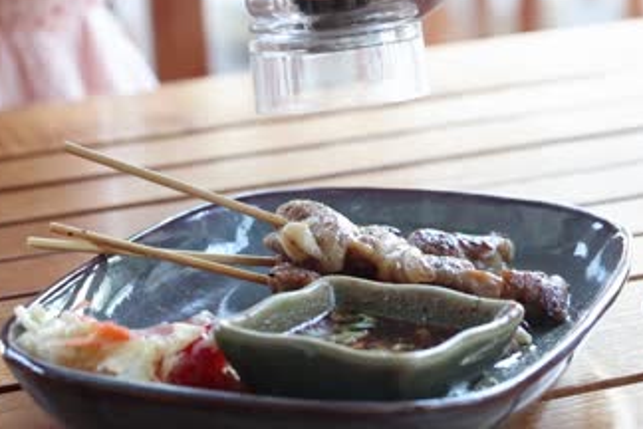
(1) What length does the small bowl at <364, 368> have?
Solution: 0.084 m
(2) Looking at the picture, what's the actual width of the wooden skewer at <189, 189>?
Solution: 0.003 m
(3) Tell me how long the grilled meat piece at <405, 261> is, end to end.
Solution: 0.101 m
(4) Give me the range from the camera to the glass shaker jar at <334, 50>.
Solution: 0.842 m
